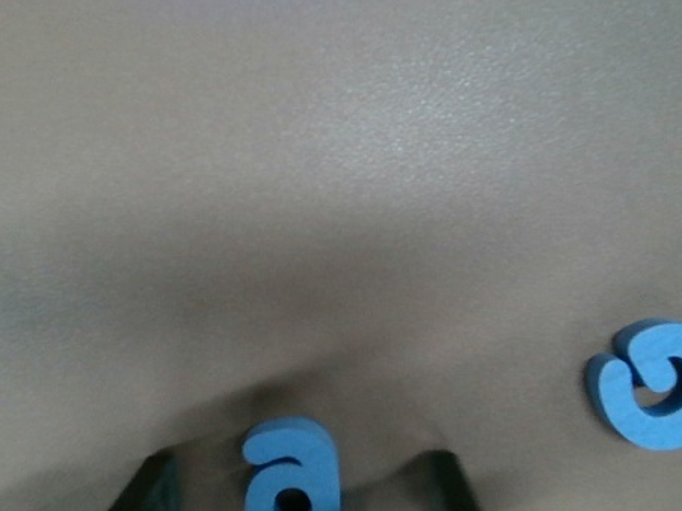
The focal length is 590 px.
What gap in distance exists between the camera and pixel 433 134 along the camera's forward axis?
0.140m

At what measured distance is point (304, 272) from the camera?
14.2cm

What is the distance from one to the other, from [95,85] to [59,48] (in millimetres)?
12

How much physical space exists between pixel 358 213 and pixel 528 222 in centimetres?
4.2

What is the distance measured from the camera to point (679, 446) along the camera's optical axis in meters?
0.142

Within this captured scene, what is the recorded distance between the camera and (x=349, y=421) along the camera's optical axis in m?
0.147

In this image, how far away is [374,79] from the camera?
13.8cm

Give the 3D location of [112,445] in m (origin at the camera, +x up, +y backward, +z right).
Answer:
(-0.048, -0.146, -0.058)

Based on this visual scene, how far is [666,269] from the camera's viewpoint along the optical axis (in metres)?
0.144

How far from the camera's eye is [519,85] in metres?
0.139

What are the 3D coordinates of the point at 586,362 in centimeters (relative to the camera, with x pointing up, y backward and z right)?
(-2.7, -14.6, 6.2)

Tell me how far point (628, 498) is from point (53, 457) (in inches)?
5.83

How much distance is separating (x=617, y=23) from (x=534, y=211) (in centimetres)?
4.8

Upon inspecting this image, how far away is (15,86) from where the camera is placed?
0.448 ft

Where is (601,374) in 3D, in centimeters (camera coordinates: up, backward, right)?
(-2.9, -14.0, 6.3)

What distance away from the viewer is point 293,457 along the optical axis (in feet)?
0.466

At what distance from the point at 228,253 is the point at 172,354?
0.029 meters

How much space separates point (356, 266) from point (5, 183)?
86mm
